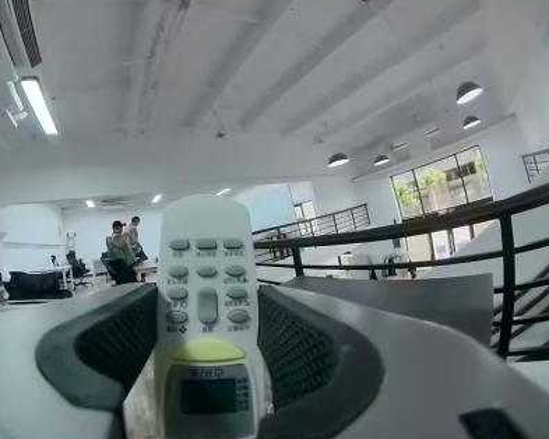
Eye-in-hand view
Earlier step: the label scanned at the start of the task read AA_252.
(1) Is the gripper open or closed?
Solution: Closed around an object
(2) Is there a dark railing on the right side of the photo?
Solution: Yes, a dark railing curves across the right side.
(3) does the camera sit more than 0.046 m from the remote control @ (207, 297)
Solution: yes
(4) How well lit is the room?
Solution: The room is brightly lit, with daylight from the windows and lights on the ceiling.
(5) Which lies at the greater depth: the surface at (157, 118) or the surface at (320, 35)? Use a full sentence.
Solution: Comparing the surface at (157, 118) with the surface at (320, 35), the object at greater depth is the surface at (157, 118).
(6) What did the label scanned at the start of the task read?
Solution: The scanned label read AA_252.
